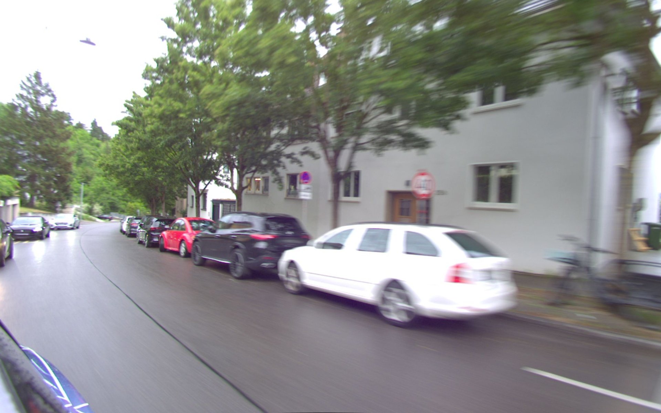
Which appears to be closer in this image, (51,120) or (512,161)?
(512,161)

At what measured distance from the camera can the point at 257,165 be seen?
14.1 meters

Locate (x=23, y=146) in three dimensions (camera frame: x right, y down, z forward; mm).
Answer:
(-44287, -8335, 50401)

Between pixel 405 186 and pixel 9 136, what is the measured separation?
61297 mm

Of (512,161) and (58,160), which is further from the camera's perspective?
(58,160)

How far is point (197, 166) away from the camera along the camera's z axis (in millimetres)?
20163

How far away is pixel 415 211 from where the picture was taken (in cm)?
1277

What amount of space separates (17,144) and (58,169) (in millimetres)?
8287

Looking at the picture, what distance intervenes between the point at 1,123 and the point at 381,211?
61.9 metres

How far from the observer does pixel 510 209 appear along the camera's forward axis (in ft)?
31.9

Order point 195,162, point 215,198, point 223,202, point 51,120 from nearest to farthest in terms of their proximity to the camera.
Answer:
point 195,162
point 223,202
point 215,198
point 51,120

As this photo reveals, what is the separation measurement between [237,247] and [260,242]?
40.8 inches

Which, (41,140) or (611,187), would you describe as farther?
(41,140)

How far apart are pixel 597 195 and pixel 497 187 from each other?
4.06 metres

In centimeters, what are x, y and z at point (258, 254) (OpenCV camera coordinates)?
(-154, 109, 785)

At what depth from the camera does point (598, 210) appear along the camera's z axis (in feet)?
27.8

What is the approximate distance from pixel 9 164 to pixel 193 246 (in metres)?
57.6

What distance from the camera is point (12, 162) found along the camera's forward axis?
4908 cm

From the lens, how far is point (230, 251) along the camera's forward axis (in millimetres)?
8936

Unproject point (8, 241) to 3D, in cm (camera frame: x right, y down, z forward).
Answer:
(-1021, 114, 1105)

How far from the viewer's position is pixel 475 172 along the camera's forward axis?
10686 millimetres

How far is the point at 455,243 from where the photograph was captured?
178 inches

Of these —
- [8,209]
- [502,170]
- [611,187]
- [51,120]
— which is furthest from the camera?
[51,120]
